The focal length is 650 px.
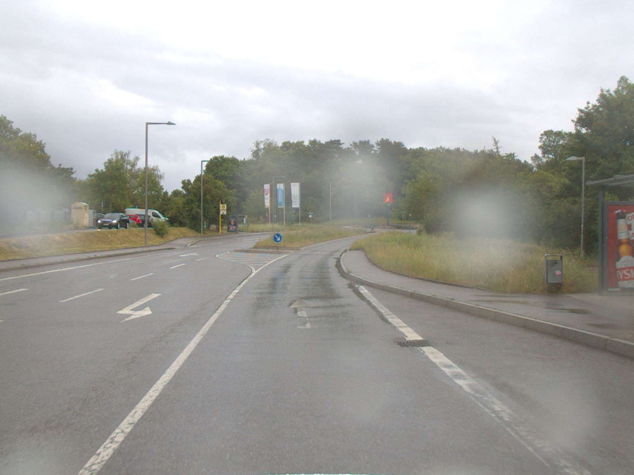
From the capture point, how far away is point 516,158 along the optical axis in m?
50.1

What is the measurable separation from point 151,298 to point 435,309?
20.5 ft

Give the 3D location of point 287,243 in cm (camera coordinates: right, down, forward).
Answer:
(-234, 44, 5070)

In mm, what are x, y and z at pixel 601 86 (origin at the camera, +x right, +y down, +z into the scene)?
(13972, -7076, 32344)

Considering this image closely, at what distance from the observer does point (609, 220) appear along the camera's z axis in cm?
1437

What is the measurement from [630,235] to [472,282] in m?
3.89

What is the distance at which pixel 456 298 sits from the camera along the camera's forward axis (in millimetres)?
14149

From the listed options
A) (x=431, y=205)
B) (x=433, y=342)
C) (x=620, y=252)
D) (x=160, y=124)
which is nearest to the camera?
(x=433, y=342)

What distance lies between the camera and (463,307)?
13.3 meters

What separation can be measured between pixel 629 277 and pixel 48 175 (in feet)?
163

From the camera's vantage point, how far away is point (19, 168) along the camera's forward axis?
152 feet

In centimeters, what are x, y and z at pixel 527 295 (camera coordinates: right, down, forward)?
(481, 126, 1499)

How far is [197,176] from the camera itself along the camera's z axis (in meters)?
76.7

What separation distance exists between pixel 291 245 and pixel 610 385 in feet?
144

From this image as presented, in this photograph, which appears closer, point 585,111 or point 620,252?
point 620,252

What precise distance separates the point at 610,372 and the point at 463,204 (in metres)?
44.9

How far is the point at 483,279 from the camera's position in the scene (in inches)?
654

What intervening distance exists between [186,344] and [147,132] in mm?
37199

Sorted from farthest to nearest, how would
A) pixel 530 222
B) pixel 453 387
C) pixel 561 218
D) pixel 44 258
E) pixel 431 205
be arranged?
1. pixel 431 205
2. pixel 530 222
3. pixel 561 218
4. pixel 44 258
5. pixel 453 387

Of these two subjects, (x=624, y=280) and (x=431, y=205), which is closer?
(x=624, y=280)

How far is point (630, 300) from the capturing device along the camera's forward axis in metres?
13.1

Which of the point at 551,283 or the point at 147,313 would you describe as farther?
the point at 551,283

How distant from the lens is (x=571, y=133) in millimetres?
32440
